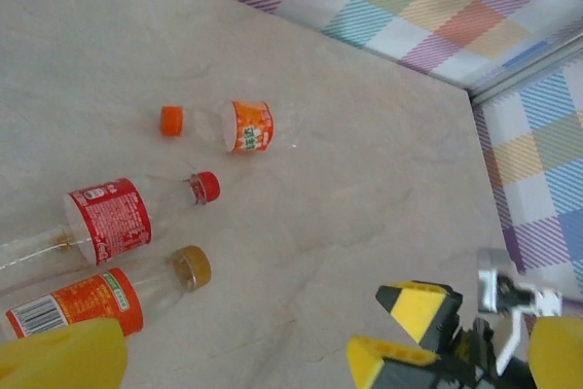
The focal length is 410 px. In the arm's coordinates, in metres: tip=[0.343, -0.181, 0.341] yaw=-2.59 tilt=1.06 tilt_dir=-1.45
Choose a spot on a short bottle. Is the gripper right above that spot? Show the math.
Short bottle: at (250, 127)
Spot straight below the gripper: (86, 373)
Gap right in the picture ~ 0.093 m
Gap up in the picture ~ 0.239 m
Picture right, in the arm's axes = (cos(yaw), sin(yaw)) = (cos(-2.59), sin(-2.59)) = (-0.852, -0.524)
Picture up, in the arm's axes = (-sin(yaw), cos(yaw)) = (0.524, -0.852)
Move = gap right * picture right + gap up * picture up = 0.093 * (-0.852, -0.524) + 0.239 * (0.524, -0.852) = (0.046, -0.252) m
New position = tip + move = (0.343, -0.181) + (0.046, -0.252) = (0.389, -0.433) m
Length of the move = sqrt(0.046**2 + (-0.252)**2) = 0.256 m
Lined up (within 0.02 m)? 0.256 >= 0.02, so no
